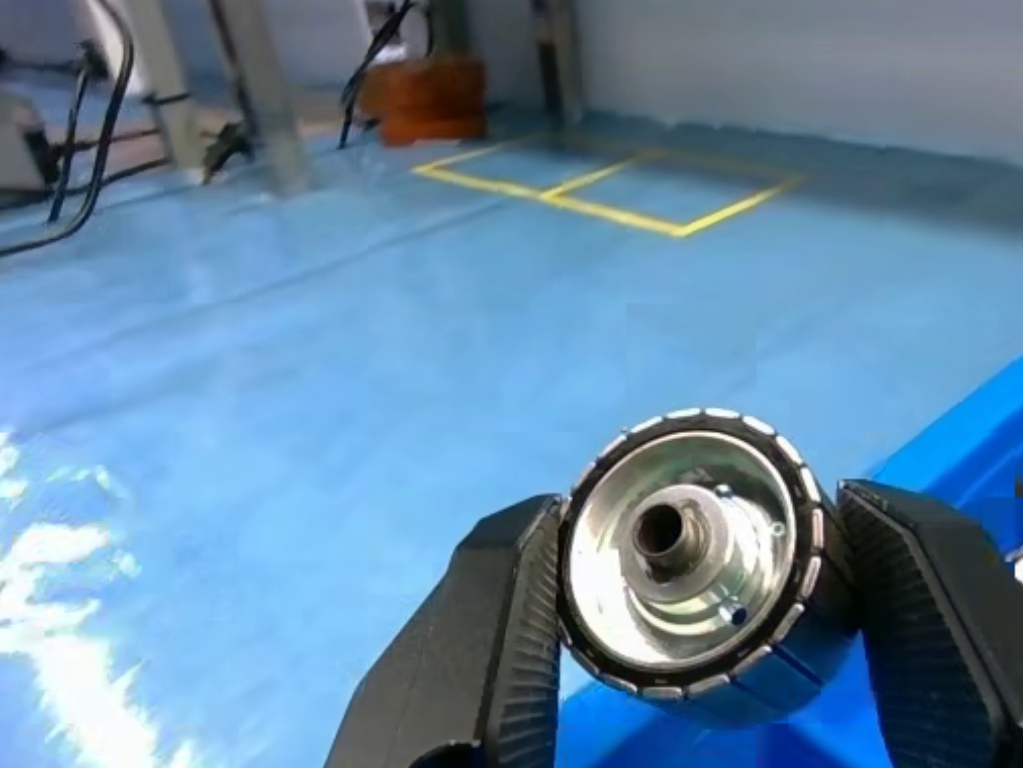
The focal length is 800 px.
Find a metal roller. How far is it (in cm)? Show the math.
Pixel: (704, 583)
Opposite edges: (668, 415), (730, 726)
Span in the image = √((730 − 668)² + (726 − 415)²) = 317 px
True span ≈ 4.0 cm
Distance from the camera = focal length × true span / span in the image = 800 × 4.0 / 317 = 10.1 cm
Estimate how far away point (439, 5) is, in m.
0.950
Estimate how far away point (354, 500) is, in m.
0.341
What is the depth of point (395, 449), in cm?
37.0
